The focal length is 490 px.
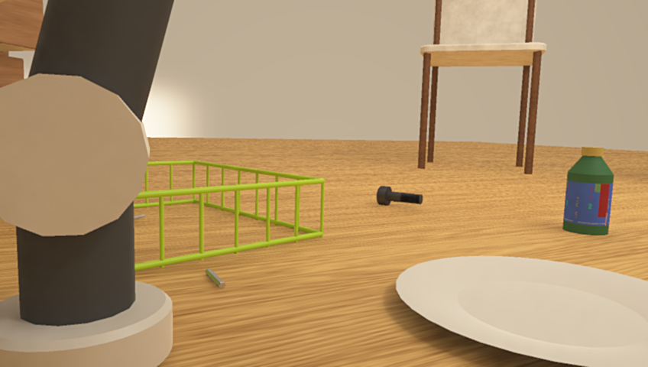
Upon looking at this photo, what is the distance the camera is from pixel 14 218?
246 millimetres

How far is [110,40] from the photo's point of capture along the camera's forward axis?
10.38 inches

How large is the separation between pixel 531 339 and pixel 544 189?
3.463 ft

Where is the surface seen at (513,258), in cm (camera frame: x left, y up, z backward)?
(-20.5, -8.1, -52.4)

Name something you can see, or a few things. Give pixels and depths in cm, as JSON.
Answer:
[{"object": "plate", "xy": [535, 307], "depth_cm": 40.8}, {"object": "bolt", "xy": [390, 196], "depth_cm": 93.3}, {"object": "bottle", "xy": [588, 194], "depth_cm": 72.0}]

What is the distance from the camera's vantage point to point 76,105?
249mm

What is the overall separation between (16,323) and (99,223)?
3.16 inches

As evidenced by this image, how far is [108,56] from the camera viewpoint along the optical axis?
0.868 feet

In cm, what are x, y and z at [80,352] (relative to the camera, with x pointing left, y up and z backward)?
(12.8, -8.9, -25.6)

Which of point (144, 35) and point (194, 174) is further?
point (194, 174)

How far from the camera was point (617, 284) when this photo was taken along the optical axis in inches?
17.86

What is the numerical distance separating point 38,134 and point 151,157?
1904 millimetres

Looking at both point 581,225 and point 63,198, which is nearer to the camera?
point 63,198

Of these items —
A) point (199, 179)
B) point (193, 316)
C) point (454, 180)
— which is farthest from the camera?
point (454, 180)

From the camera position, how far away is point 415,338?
1.152 feet

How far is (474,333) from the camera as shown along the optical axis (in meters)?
0.33

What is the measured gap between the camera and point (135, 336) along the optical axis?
27.5 centimetres

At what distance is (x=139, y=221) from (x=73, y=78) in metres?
0.52
